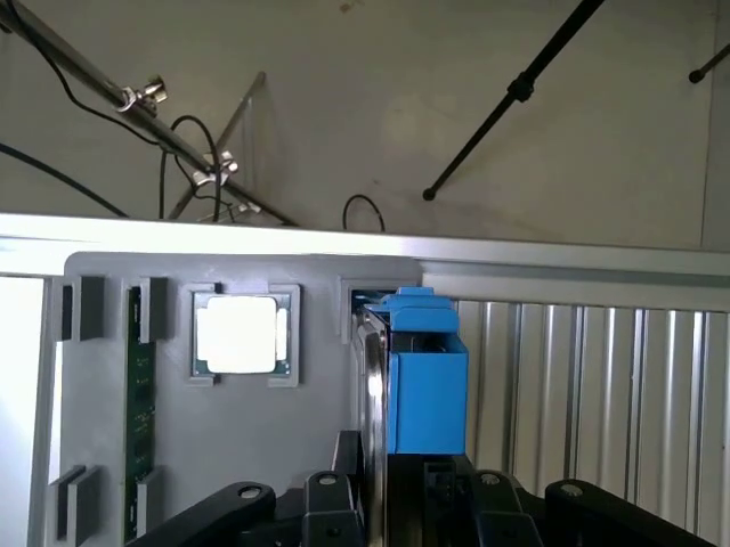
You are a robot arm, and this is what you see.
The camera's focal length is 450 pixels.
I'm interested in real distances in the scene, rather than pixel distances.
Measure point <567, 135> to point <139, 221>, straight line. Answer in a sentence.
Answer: My estimate is 1124 mm.
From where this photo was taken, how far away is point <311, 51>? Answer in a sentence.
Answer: The camera is 1101 mm from point <311, 51>.
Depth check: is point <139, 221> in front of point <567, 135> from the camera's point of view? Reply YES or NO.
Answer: YES
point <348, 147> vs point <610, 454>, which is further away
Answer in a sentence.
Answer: It's point <348, 147>.
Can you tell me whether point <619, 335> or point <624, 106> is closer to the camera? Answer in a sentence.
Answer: That would be point <619, 335>.
